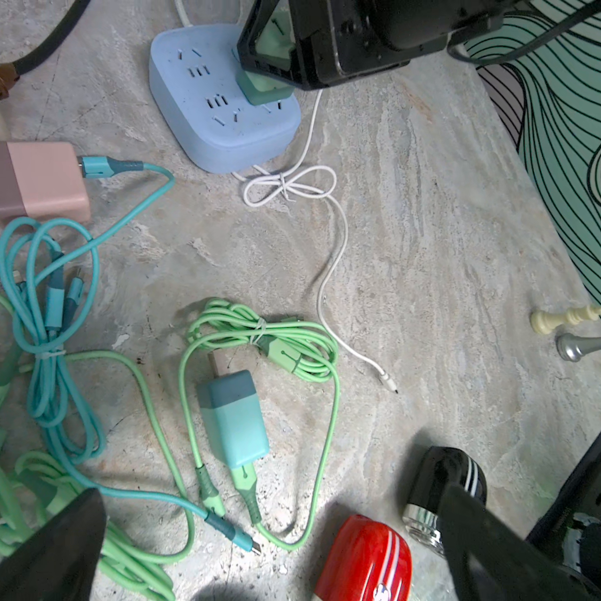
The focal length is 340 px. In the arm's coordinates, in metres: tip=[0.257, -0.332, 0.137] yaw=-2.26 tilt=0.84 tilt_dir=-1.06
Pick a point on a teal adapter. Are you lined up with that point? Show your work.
Teal adapter: at (234, 421)
Going straight down, the gripper lands at: (198, 457)
Error right in the picture ≈ 0.014 m
Error up in the picture ≈ 0.018 m
Picture right, in the arm's axes = (cos(yaw), sin(yaw)) = (cos(-2.26), sin(-2.26)) = (-0.636, -0.772)
Picture up, in the arm's axes = (-sin(yaw), cos(yaw)) = (0.772, -0.636)
Move = error right * picture right + error up * picture up = 0.014 * (-0.636, -0.772) + 0.018 * (0.772, -0.636) = (0.005, -0.022) m
Target = tip + move = (0.257, -0.332) + (0.005, -0.022) = (0.262, -0.354) m
Length of the move = sqrt(0.005^2 + (-0.022)^2) = 0.023 m
Lined up (within 0.02 m)? 0.023 >= 0.02, so no
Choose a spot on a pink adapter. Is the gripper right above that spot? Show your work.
Pink adapter: at (36, 179)
Going straight down, the gripper lands at: (198, 457)
Error right in the picture ≈ -0.101 m
Error up in the picture ≈ 0.138 m
Picture right, in the arm's axes = (cos(yaw), sin(yaw)) = (cos(-2.26), sin(-2.26)) = (-0.636, -0.772)
Picture up, in the arm's axes = (-sin(yaw), cos(yaw)) = (0.772, -0.636)
Move = error right * picture right + error up * picture up = -0.101 * (-0.636, -0.772) + 0.138 * (0.772, -0.636) = (0.171, -0.010) m
Target = tip + move = (0.257, -0.332) + (0.171, -0.010) = (0.428, -0.342) m
Length of the move = sqrt(0.171^2 + (-0.010)^2) = 0.171 m
Lined up (within 0.02 m)? 0.171 >= 0.02, so no
